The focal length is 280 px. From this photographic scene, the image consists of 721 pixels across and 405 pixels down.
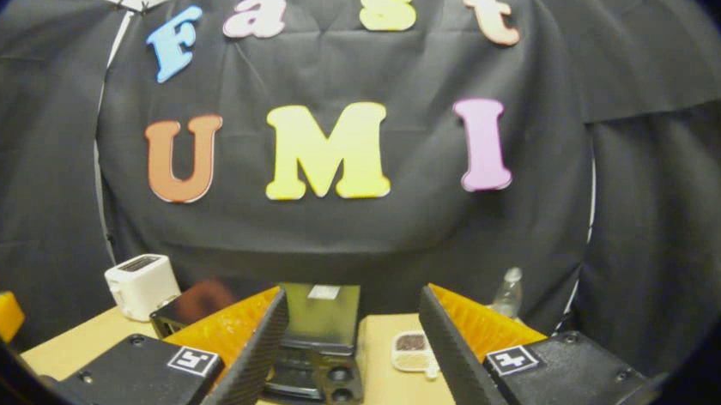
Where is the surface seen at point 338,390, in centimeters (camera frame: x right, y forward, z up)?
(-2.8, 32.0, -32.7)

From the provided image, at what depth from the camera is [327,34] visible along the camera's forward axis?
74.7 centimetres

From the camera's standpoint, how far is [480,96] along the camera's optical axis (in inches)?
29.57

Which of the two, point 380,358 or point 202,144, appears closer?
point 380,358

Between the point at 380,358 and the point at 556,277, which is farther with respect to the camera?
the point at 556,277

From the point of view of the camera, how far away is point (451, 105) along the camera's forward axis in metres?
0.77

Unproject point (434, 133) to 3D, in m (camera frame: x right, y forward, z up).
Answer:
(0.224, 0.774, 0.231)

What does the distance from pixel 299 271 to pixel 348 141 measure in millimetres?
452

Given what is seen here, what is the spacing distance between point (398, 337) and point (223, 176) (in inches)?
27.99

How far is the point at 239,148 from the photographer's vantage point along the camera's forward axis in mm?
755

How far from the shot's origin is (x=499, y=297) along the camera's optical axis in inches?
19.84

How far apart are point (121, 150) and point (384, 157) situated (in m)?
0.96

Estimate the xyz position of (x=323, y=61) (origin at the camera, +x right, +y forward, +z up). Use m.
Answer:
(-0.116, 0.760, 0.509)

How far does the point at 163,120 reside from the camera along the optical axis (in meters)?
0.72

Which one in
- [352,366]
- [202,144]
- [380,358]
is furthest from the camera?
[202,144]

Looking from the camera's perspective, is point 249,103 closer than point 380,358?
No

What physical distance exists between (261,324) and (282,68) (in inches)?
34.29

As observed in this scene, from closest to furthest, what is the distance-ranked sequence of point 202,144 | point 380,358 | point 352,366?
point 352,366 < point 380,358 < point 202,144

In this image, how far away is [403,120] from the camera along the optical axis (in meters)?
0.77

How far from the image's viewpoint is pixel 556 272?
31.07 inches

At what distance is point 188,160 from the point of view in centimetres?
74.0

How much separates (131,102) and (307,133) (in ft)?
2.40

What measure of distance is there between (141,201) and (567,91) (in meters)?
1.61
